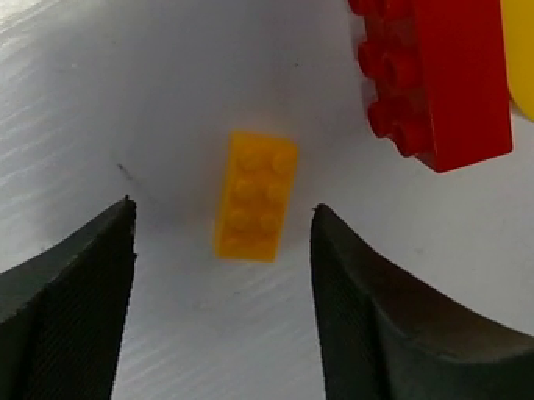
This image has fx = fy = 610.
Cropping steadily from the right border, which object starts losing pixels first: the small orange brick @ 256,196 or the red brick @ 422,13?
The red brick
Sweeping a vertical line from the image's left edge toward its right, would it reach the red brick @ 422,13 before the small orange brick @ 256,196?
No
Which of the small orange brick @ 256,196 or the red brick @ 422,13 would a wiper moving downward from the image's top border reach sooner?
The red brick
